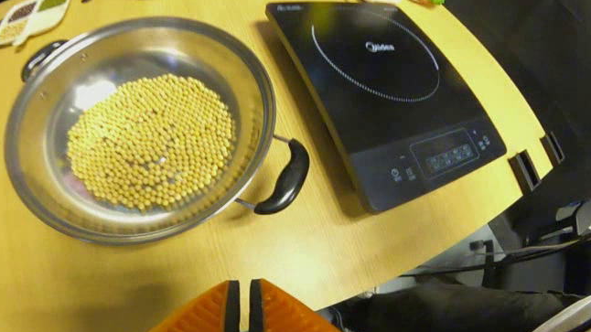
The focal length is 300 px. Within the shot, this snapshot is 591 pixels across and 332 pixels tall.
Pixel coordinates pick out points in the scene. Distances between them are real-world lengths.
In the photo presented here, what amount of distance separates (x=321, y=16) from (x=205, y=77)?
8.18 inches

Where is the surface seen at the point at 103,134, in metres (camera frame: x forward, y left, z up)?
(0.262, 0.202, 0.036)

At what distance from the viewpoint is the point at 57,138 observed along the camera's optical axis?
9.10 inches

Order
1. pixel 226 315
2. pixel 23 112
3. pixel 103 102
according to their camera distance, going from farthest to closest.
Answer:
pixel 103 102
pixel 23 112
pixel 226 315

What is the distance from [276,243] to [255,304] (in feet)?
0.526

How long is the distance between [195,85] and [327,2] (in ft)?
0.892

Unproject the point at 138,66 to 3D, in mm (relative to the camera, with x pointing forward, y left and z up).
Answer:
(288, 180, 133)

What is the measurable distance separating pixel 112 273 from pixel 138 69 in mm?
261

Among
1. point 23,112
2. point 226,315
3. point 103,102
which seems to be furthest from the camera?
point 103,102

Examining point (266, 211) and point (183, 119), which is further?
point (183, 119)

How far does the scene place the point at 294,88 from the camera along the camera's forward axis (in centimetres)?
37.1

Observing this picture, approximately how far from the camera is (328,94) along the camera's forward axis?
1.035 ft

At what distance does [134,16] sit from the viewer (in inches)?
15.08

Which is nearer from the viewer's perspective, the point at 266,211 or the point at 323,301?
the point at 266,211

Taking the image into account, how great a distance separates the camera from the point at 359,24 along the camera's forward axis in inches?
15.20

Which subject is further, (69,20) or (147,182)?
(69,20)

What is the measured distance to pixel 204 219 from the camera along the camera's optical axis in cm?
20.4

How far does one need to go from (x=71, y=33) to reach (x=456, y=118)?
0.615 metres

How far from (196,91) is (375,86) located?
0.213 metres

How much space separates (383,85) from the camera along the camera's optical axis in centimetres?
33.9

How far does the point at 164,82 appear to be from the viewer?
301mm

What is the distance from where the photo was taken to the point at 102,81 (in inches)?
10.63

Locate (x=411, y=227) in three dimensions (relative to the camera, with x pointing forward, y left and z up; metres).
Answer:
(0.319, -0.138, -0.081)
